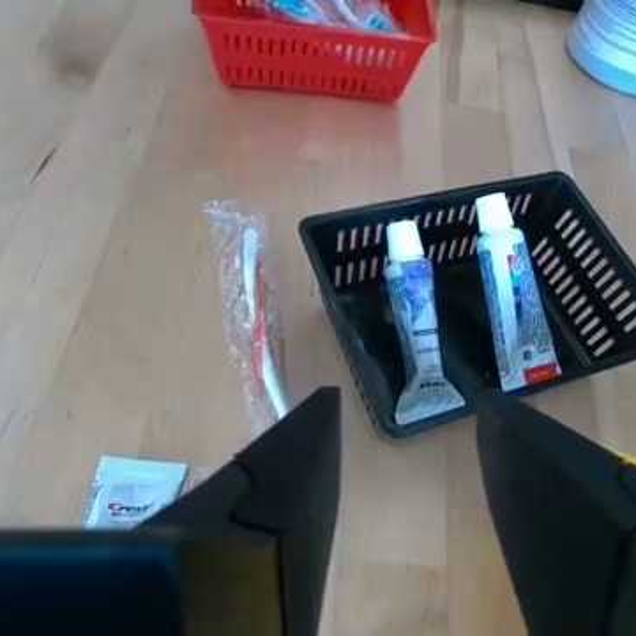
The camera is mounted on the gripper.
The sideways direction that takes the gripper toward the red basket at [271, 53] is left.
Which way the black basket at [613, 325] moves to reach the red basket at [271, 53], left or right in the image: left.
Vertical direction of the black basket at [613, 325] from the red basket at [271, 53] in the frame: down
